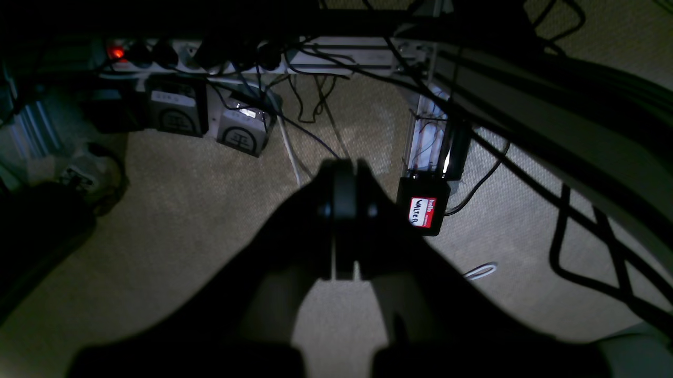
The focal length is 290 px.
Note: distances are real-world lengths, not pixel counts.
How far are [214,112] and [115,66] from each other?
0.543 feet

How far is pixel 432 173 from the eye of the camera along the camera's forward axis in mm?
575

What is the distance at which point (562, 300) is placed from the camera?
0.91 m

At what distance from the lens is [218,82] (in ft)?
1.77

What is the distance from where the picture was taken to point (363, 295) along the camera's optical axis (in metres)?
0.90

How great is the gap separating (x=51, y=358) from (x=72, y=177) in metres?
1.10

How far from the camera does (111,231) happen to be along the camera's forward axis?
0.83 metres

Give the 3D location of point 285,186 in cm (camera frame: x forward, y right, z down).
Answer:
(72.0, -14.3, -1.5)

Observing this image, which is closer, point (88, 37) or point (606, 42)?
point (88, 37)

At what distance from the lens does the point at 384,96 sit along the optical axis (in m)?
0.62

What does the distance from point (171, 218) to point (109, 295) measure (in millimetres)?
480

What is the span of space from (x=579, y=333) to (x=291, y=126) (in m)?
1.19

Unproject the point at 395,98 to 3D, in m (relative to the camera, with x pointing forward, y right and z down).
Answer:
(0.621, 0.116, -0.204)

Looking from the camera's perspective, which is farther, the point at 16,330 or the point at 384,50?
the point at 16,330

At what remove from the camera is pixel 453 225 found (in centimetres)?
79.5

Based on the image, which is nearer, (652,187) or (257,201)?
(652,187)

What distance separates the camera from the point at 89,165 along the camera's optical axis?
666mm

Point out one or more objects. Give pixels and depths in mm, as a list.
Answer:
- glowing red switch [116, 51]: 446 mm
